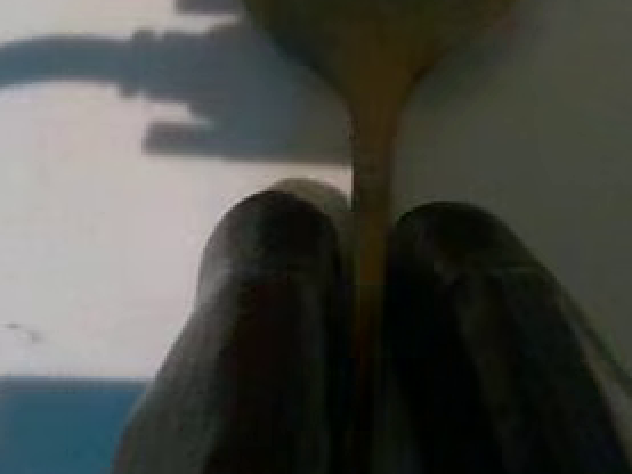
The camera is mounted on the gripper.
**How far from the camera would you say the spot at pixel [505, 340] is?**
2.9 inches, roughly.

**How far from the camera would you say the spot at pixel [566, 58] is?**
4.5 inches, roughly.

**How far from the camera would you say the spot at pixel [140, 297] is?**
4.1 inches, roughly.

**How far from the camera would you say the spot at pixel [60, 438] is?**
3.9 inches, roughly.

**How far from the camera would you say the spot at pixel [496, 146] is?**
4.3 inches, roughly.

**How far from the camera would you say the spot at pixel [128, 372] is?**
4.0 inches, roughly.

